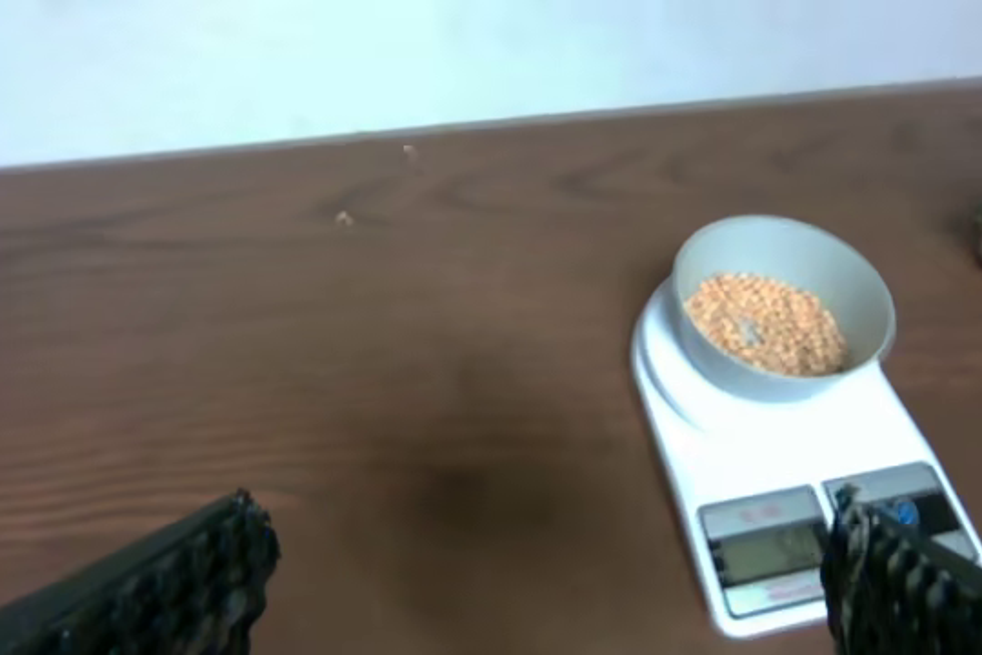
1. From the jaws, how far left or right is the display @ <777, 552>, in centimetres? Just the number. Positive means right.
11.4
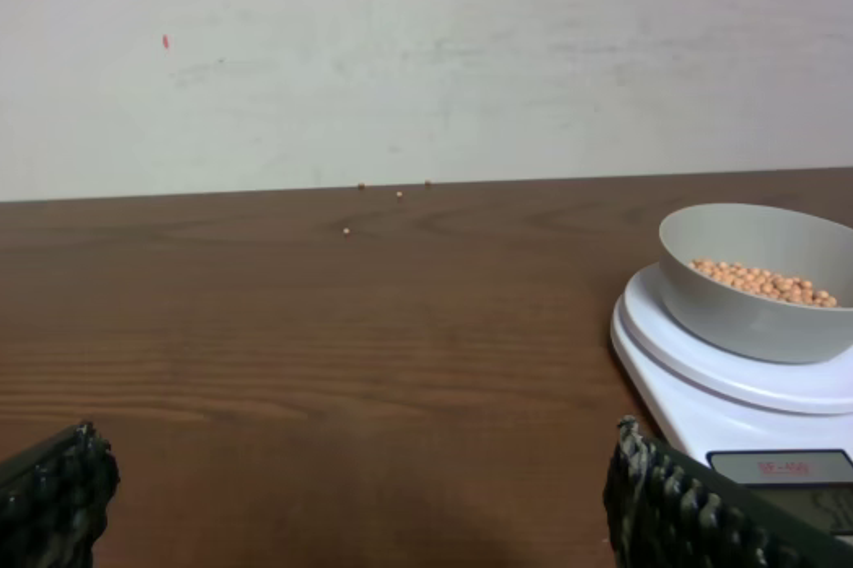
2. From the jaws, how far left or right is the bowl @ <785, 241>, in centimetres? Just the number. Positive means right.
26.8
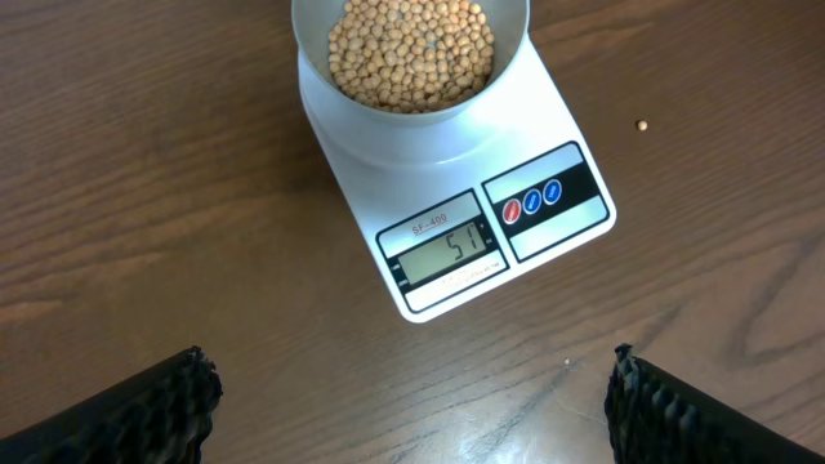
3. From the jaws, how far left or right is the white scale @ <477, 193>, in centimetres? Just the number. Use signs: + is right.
3.8
